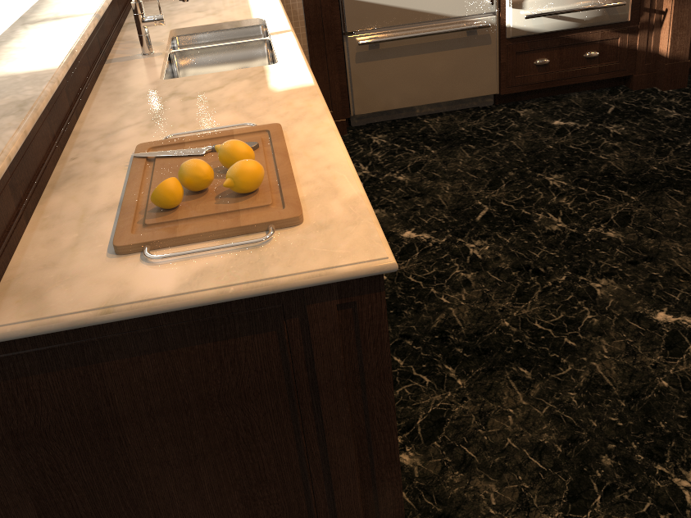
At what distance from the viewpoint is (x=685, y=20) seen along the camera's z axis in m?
4.12

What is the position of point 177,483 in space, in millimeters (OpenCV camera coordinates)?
(-351, 464, 1575)

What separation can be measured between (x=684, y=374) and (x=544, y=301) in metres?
0.54

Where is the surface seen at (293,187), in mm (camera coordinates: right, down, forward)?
(-115, -157, 1581)

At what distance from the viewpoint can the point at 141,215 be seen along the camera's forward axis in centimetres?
156

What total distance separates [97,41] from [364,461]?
75.0 inches

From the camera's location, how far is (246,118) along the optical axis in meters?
2.04

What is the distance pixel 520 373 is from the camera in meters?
2.38

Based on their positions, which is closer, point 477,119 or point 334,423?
point 334,423

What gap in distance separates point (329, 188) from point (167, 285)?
1.47 feet

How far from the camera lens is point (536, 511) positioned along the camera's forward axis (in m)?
1.95

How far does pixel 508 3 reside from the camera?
399 cm

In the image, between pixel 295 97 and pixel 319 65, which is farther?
pixel 319 65

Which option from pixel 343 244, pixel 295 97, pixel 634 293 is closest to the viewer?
pixel 343 244

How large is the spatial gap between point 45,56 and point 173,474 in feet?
4.31

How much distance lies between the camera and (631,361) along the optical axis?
2.38m

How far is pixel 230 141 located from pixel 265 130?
10.0 inches

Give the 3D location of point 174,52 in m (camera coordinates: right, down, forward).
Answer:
(-0.70, -0.84, 2.88)

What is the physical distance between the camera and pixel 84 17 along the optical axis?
8.46ft

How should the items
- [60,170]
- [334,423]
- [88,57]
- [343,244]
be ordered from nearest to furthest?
[343,244] → [334,423] → [60,170] → [88,57]

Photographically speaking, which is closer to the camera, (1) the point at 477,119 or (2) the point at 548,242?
(2) the point at 548,242

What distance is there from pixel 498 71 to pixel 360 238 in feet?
10.3

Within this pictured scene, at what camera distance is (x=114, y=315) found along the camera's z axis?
129 cm
